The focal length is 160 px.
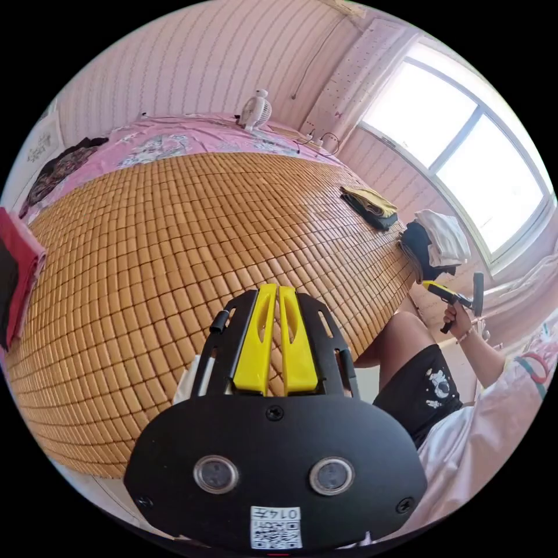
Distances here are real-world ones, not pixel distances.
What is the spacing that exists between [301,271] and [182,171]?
0.463m

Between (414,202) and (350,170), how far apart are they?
0.664m

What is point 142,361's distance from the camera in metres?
0.164

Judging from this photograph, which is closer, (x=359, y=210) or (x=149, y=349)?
(x=149, y=349)

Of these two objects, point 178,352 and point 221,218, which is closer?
point 178,352

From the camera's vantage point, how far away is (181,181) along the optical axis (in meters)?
0.347

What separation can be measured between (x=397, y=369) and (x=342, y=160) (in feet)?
5.988

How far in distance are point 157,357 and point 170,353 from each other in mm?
22

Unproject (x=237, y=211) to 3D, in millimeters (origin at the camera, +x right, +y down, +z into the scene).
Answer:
(-104, -171, 360)

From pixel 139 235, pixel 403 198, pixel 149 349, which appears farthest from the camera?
pixel 403 198

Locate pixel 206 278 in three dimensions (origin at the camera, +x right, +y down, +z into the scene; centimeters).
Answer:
(-12.4, -0.9, 25.8)

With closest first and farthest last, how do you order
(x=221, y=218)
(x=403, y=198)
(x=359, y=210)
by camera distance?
(x=221, y=218) < (x=359, y=210) < (x=403, y=198)

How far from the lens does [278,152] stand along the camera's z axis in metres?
0.659

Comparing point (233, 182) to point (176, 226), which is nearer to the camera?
point (176, 226)

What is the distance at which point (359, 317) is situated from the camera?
337 millimetres

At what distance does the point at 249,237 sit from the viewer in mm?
336

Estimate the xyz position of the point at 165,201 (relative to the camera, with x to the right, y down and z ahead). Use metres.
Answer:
(-0.272, -0.195, 0.301)

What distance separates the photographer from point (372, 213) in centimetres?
57.6

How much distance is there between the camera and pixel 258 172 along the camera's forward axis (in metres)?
0.484

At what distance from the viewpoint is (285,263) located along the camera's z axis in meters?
0.331

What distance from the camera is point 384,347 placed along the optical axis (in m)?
0.369

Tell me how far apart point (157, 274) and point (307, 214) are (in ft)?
1.321
